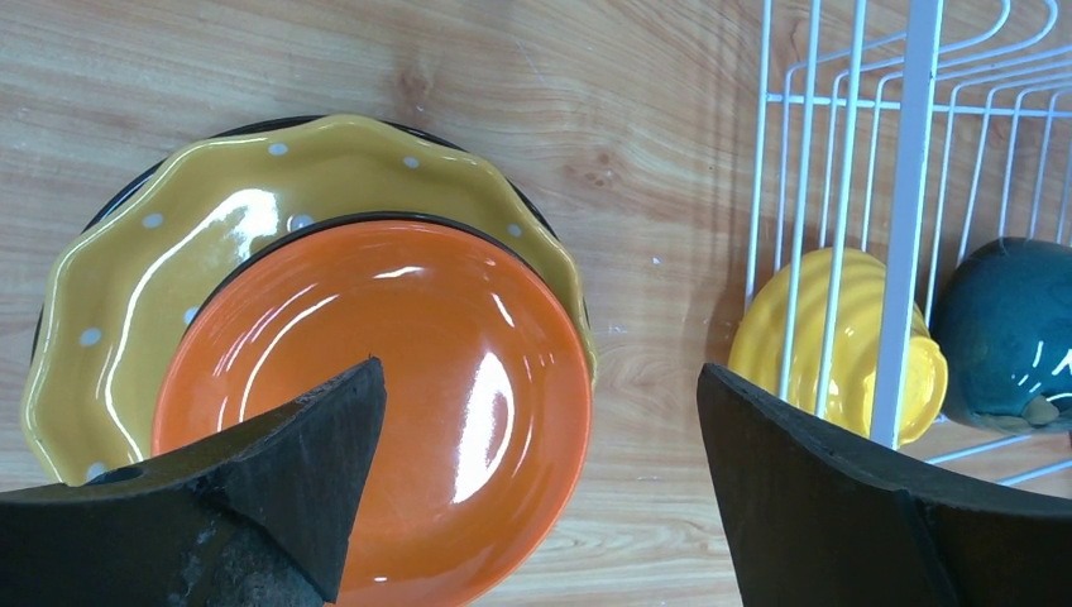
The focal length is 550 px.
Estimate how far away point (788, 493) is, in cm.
9.5
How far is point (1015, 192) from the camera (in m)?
0.356
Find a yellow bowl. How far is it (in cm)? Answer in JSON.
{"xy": [761, 334], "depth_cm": 26.2}
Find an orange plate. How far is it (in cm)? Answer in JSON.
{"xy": [403, 291], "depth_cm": 19.4}
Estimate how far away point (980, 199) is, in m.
0.349
